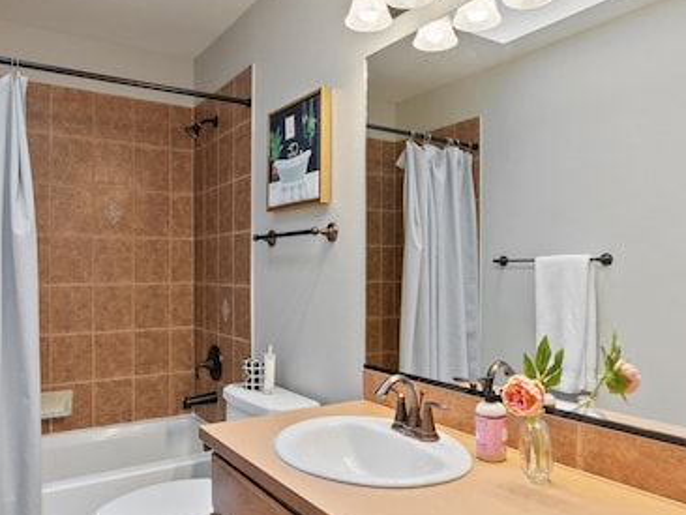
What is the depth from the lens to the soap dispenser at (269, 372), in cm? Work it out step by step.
Edges: (270, 345), (270, 393)
Physical size parallel to the image plane ≈ 19.2 cm
Apparent size = 393 - 345 = 48 px
Focal length ≈ 530 px
Depth = focal length · physical size / apparent size = 530 · 19.2 / 48 = 212.0 cm
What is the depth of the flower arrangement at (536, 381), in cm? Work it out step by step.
Edges: (549, 339), (507, 412)
Physical size parallel to the image plane ≈ 16.2 cm
Apparent size = √((549 - 507)² + (412 - 339)²) = 84 px
Depth = focal length · physical size / apparent size = 530 · 16.2 / 84 = 102.2 cm
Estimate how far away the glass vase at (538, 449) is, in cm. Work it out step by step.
Edges: (532, 416), (540, 483)
Physical size parallel to the image plane ≈ 13.5 cm
Apparent size = √((540 - 532)² + (483 - 416)²) = 67 px
Depth = focal length · physical size / apparent size = 530 · 13.5 / 67 = 106.8 cm
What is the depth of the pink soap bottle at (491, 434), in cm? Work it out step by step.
Edges: (491, 402), (491, 462)
Physical size parallel to the image plane ≈ 13.2 cm
Apparent size = 462 - 402 = 60 px
Depth = focal length · physical size / apparent size = 530 · 13.2 / 60 = 116.6 cm
